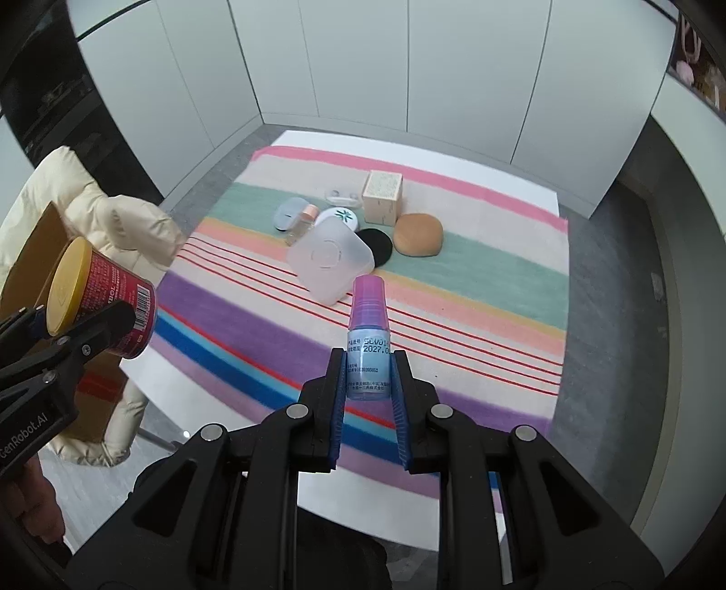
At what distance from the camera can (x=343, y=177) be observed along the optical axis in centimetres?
41.1

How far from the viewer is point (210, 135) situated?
1108mm

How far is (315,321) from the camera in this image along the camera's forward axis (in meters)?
0.303

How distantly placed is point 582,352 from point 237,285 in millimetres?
950

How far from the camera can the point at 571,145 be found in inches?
28.47

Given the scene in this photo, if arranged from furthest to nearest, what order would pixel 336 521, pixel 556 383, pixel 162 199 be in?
pixel 162 199, pixel 556 383, pixel 336 521

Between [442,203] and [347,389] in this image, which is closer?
[347,389]

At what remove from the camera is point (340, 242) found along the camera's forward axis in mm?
304

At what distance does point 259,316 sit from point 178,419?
0.561 feet

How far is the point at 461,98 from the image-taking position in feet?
2.713

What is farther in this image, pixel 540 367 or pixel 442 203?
pixel 442 203

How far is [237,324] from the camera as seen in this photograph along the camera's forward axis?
306mm

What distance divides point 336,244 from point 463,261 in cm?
15.4

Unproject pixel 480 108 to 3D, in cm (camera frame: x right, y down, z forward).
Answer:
(43.4, -65.9, 82.1)

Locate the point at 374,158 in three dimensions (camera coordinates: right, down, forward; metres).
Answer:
(0.017, -0.212, 0.430)

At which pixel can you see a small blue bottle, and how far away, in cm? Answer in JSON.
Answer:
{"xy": [368, 350], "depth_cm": 11.0}

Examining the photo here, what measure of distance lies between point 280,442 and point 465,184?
421 millimetres

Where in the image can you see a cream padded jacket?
[114, 223]

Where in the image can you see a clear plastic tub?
(329, 261)

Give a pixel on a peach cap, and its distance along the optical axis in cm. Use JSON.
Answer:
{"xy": [311, 211], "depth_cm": 35.4}

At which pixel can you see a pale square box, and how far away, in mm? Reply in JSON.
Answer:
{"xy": [382, 198], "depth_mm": 317}

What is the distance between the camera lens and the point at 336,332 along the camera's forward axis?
0.971 ft

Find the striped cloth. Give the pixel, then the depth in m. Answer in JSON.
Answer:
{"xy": [477, 313], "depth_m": 0.294}
